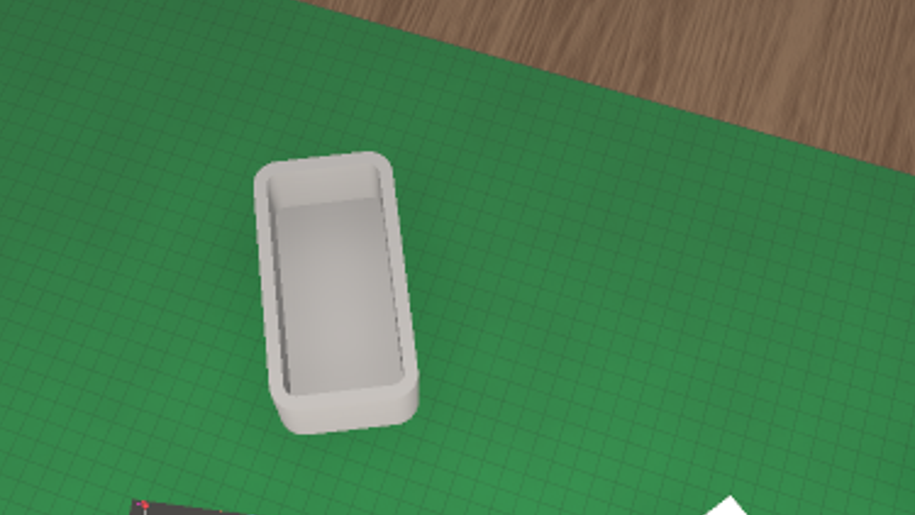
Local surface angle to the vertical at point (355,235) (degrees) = 90
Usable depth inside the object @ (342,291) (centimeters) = 3.9
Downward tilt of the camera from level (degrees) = 67
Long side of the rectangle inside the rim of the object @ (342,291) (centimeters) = 11.6
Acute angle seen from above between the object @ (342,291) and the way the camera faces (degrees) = 11
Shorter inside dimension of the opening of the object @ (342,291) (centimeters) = 5.6
